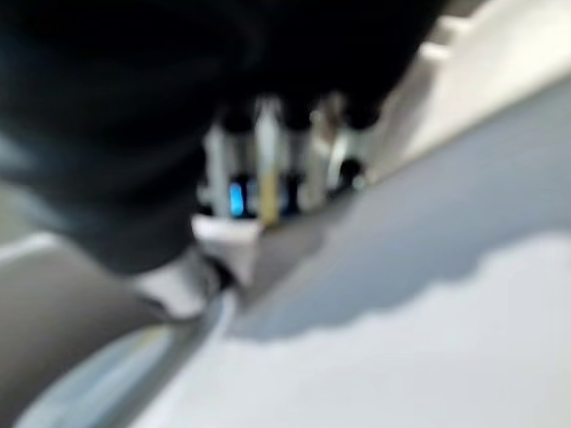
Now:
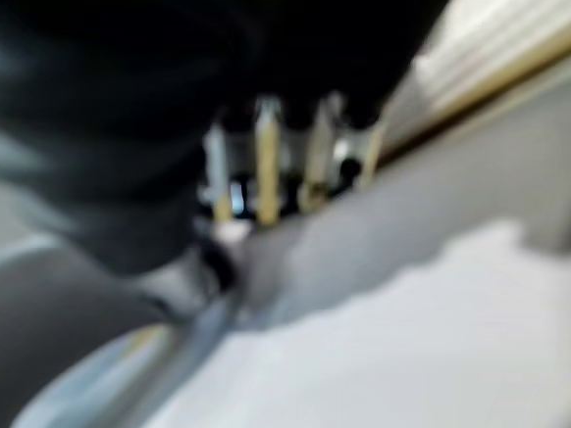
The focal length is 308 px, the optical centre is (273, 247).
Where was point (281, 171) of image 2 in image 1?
moved
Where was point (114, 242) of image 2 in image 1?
on the gripper
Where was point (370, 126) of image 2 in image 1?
on the gripper
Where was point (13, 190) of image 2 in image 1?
on the gripper
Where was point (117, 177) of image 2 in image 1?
on the gripper
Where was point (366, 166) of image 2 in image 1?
on the gripper
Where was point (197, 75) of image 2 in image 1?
on the gripper
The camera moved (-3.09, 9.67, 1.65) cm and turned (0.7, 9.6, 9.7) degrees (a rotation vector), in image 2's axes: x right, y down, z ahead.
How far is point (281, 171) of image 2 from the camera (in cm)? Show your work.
Match in image 1: it moved, so can't triangulate
Depth by eye ≈ 13.1 cm
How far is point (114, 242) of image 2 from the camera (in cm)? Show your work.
Match in image 1: it moves with the camera, so can't triangulate
Depth by eye ≈ 7.9 cm
